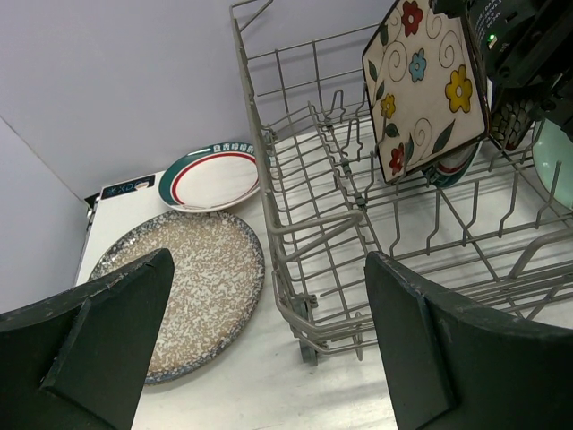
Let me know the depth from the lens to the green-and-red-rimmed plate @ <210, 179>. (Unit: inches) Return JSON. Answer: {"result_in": 24.9}
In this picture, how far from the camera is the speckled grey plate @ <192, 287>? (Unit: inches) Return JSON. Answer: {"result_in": 19.5}
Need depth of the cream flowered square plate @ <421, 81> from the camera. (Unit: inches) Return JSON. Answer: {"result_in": 16.2}
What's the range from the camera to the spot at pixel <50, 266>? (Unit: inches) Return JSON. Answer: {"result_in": 22.3}
